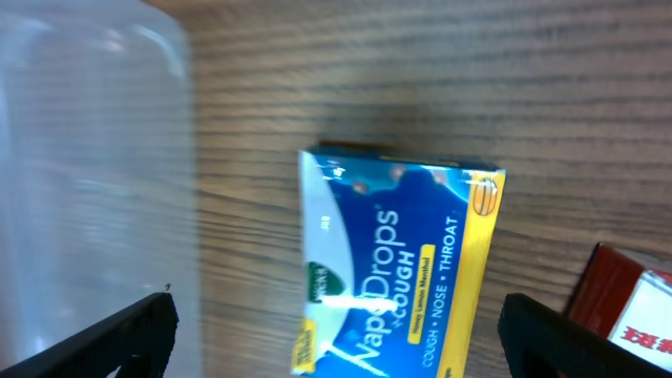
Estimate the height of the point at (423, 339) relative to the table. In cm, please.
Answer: approximately 4.9 centimetres
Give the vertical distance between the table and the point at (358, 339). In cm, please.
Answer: approximately 5.0 centimetres
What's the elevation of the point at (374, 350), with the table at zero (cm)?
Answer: approximately 5.0 centimetres
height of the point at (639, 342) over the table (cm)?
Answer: approximately 3.3 centimetres
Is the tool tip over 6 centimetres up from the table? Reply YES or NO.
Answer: YES
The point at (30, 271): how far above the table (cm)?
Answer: approximately 0.0 centimetres
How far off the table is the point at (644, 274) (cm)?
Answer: approximately 3.0 centimetres
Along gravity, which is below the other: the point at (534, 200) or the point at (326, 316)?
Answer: the point at (534, 200)
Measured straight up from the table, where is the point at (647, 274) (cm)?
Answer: approximately 3.1 centimetres
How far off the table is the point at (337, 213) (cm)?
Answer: approximately 5.0 centimetres
